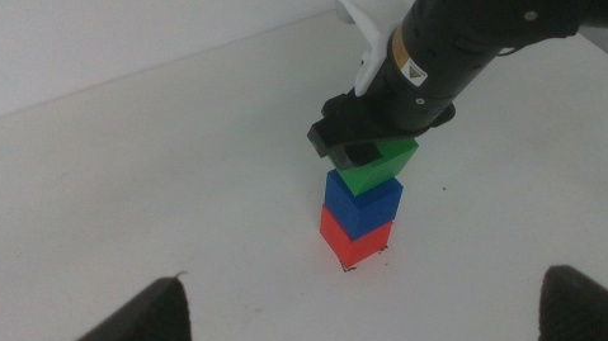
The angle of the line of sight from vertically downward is 39 deg.
